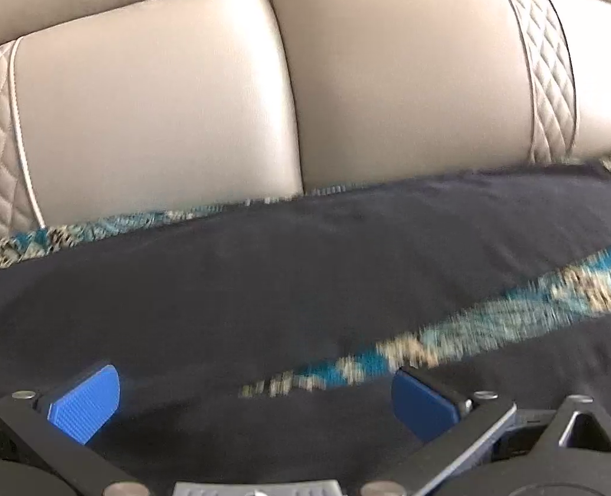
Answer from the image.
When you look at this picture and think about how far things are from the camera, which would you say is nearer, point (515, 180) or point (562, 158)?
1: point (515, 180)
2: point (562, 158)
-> 1
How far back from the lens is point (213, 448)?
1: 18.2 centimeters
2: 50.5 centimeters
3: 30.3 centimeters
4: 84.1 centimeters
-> 1
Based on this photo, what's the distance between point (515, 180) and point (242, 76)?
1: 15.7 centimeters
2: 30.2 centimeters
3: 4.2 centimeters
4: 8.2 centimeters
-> 2
